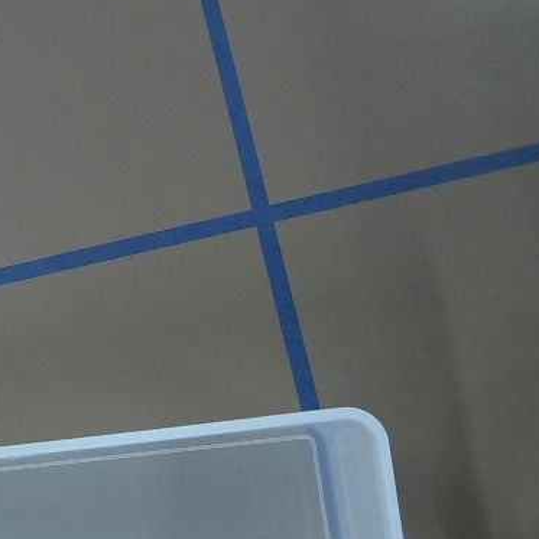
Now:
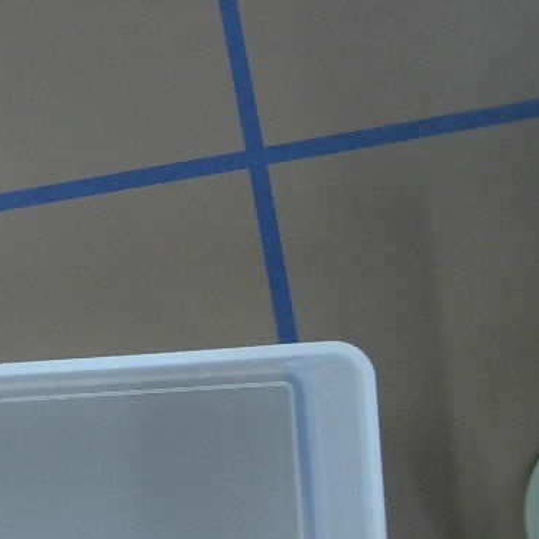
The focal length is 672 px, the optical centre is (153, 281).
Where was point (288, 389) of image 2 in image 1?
[310, 443]
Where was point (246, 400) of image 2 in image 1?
[269, 455]
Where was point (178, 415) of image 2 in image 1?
[204, 472]
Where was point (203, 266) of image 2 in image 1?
[219, 324]
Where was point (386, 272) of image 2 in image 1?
[399, 320]
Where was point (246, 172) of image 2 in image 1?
[254, 231]
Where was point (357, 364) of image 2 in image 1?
[374, 427]
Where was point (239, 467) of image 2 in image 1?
[266, 521]
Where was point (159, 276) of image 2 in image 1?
[177, 336]
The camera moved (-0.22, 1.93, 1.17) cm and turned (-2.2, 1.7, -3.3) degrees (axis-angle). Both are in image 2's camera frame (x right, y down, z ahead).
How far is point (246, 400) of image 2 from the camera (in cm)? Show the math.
Match in image 1: (269, 455)
Lens distortion: small
With the camera's turn undone = (269, 455) rotated by (2.2, -1.7, 3.3) degrees = (238, 433)
Parallax in y = 433 - 400 = 33 px
Pixels from centre = 433 - 281 = 152 px
Depth = (focal length * move down - pixels from centre * move ahead) / parallax = (672 * 1.93 - 152 * 1.17) / 33 = (1296.96 - 177.84) / 33 = 1119.12 / 33 = 33.9 cm
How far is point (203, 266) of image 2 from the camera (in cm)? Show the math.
Match in image 1: (219, 324)
Lens distortion: small
With the camera's turn undone = (219, 324) rotated by (2.2, -1.7, 3.3) degrees = (197, 301)
Parallax in y = 301 - 266 = 35 px
Pixels from centre = 301 - 281 = 20 px
Depth = (focal length * move down - pixels from centre * move ahead) / parallax = (672 * 1.93 - 20 * 1.17) / 35 = (1296.96 - 23.4) / 35 = 1273.56 / 35 = 36.4 cm
